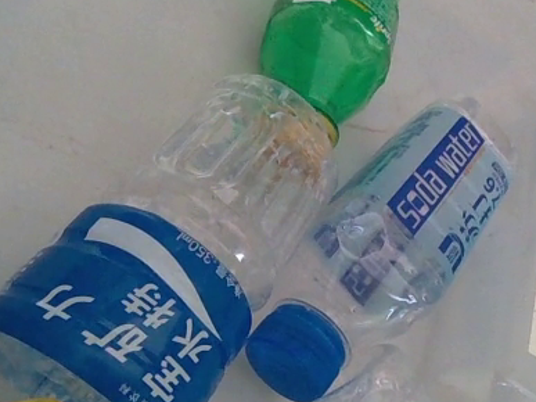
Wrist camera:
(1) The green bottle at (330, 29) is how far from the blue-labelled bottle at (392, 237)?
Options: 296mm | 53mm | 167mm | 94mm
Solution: 94mm
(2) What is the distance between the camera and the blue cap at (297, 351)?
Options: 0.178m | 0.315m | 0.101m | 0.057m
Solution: 0.178m
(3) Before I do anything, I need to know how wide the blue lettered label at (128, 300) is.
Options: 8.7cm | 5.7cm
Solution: 5.7cm
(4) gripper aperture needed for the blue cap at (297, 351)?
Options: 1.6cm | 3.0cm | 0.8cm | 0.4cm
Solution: 3.0cm
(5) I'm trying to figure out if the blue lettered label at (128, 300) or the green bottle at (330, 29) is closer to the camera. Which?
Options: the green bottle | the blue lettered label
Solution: the blue lettered label
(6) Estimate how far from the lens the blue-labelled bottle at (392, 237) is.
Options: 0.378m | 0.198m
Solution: 0.198m
